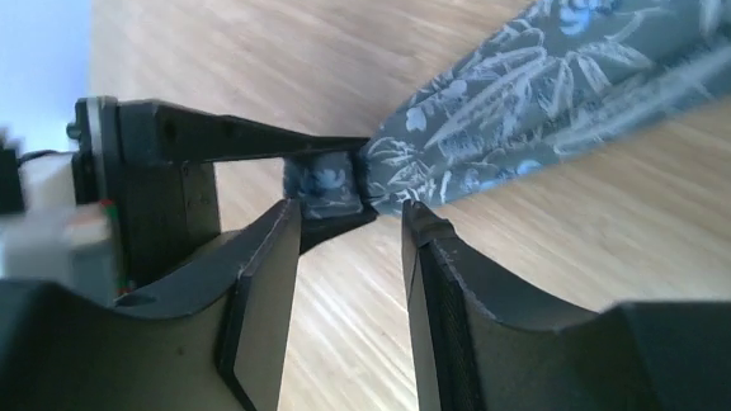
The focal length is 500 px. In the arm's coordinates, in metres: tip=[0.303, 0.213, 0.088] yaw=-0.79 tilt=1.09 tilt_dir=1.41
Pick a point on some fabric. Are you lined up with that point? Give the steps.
Fabric: at (647, 33)
Where the gripper would land, going straight down: (484, 191)
Offset right in the image ≈ 0.060 m
Offset up in the image ≈ 0.053 m
Image right, in the arm's axes = (cos(yaw), sin(yaw)) = (cos(-0.79), sin(-0.79)) = (0.704, -0.710)
Image up, in the arm's axes = (-sin(yaw), cos(yaw)) = (0.710, 0.704)
Move = offset right × image right + offset up × image up = 0.060 × (0.704, -0.710) + 0.053 × (0.710, 0.704) = (0.080, -0.005) m
New position = tip + move = (0.303, 0.213) + (0.080, -0.005) = (0.383, 0.208) m
Distance to move = √(0.080² + (-0.005)²) = 0.080 m
Lined up (within 0.02 m)? 0.080 ≥ 0.02, so no
